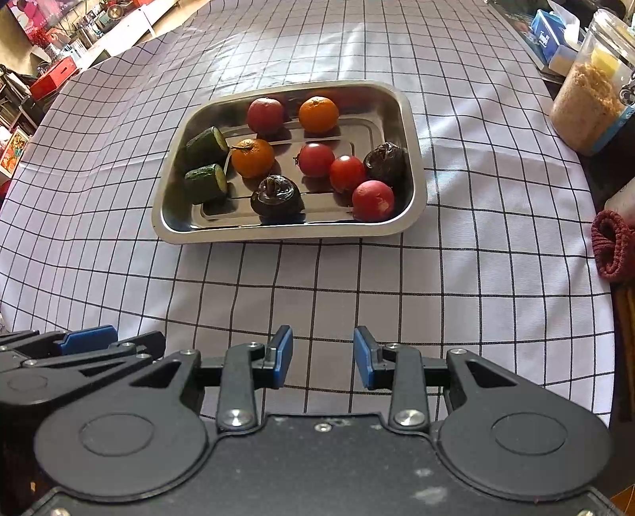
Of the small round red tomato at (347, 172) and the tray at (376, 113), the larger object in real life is the tray.
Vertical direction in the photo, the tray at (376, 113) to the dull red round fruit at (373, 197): down.
